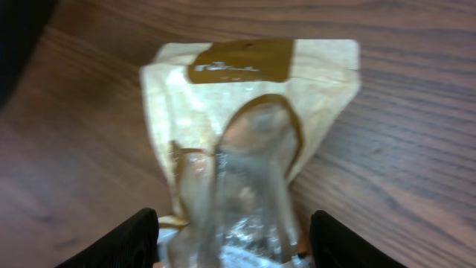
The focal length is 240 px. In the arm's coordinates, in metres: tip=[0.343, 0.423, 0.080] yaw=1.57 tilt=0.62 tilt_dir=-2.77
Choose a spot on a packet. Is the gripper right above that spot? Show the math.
Packet: pixel (247, 99)
Going straight down, the gripper lands at: (258, 202)
Offset right in the image ≈ -0.006 m
Offset up in the image ≈ 0.064 m
Image right, in the arm's axes = (cos(yaw), sin(yaw)) = (cos(1.57), sin(1.57)) = (0.001, 1.000)
Image up, in the arm's axes = (-sin(yaw), cos(yaw)) = (-1.000, 0.001)
Move = offset right · image right + offset up · image up = -0.006 · (0.001, 1.000) + 0.064 · (-1.000, 0.001) = (-0.064, -0.006) m
New position = tip + move = (0.343, 0.423) + (-0.064, -0.006) = (0.279, 0.417) m
Distance to move = √((-0.064)² + (-0.006)²) = 0.064 m
Lined up (within 0.02 m)? 0.064 ≥ 0.02, so no
